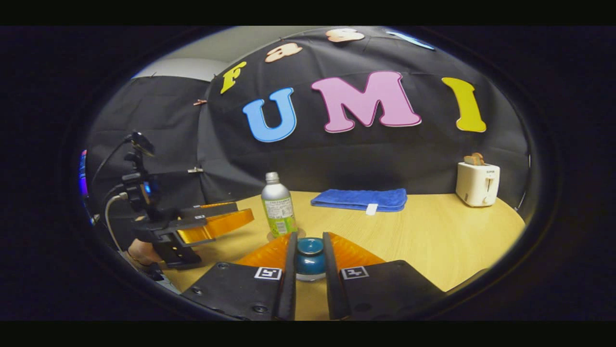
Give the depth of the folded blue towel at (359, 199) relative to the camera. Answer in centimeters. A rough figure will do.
52cm
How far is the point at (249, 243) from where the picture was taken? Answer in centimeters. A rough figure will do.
35cm
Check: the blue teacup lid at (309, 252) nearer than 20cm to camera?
yes
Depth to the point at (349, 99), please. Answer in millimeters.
473mm
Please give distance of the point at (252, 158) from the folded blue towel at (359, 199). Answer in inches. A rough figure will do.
25in
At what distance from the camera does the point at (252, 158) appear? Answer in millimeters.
824mm
